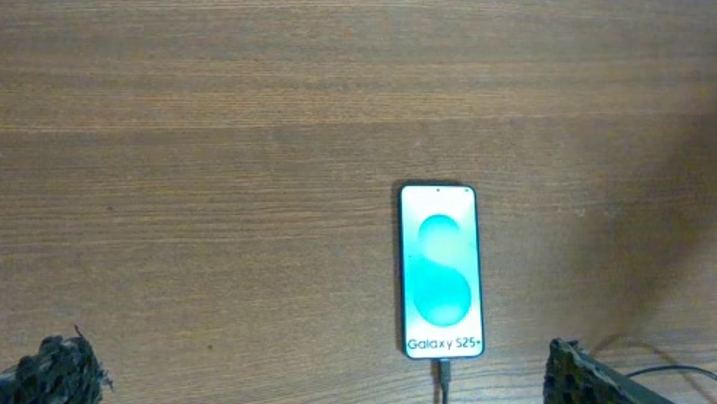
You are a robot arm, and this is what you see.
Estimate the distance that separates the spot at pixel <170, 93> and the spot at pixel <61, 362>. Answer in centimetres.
around 38.5 centimetres
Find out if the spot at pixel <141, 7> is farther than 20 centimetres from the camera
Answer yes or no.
yes
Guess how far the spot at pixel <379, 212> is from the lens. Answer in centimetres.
around 44.7 centimetres
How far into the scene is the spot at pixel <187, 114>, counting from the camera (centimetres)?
around 42.3 centimetres
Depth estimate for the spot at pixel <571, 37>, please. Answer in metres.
around 0.530 metres
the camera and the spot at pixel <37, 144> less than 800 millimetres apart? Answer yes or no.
yes
